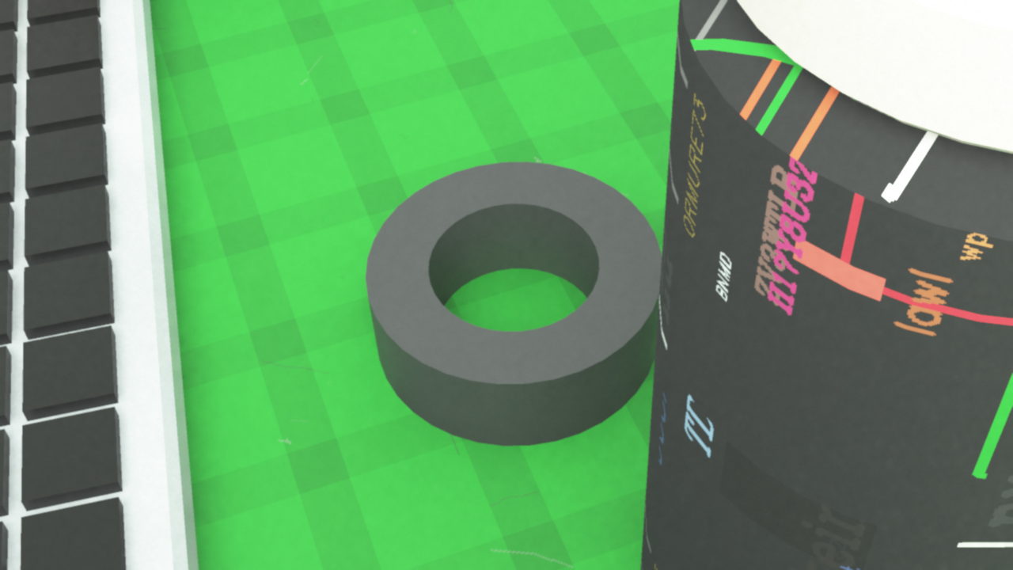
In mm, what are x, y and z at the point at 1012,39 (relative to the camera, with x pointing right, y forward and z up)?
(36, 97, 18)

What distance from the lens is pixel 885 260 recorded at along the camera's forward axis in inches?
4.53

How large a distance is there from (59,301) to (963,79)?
0.194 metres

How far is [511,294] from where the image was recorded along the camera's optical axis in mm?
274

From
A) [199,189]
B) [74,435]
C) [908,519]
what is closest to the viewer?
[908,519]

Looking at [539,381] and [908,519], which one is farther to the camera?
[539,381]

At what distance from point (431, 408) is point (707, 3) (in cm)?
13.6

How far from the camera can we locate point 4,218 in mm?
269

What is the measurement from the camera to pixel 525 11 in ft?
1.094

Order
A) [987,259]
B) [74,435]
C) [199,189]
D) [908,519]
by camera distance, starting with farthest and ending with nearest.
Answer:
[199,189]
[74,435]
[908,519]
[987,259]

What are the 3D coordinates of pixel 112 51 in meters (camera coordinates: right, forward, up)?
(-0.089, 0.307, 0.053)

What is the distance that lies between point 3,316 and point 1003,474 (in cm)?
18.7

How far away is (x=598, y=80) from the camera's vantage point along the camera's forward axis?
0.316 m

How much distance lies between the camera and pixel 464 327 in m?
0.244

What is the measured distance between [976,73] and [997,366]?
3.1 cm

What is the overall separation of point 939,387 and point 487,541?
0.126m

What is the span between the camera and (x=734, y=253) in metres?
0.131

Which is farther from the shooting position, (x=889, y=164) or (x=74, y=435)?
(x=74, y=435)

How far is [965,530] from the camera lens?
0.457 ft

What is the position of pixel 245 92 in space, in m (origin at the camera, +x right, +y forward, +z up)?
(-0.061, 0.318, 0.045)

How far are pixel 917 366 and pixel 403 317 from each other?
0.136 m

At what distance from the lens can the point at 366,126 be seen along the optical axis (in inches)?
12.14
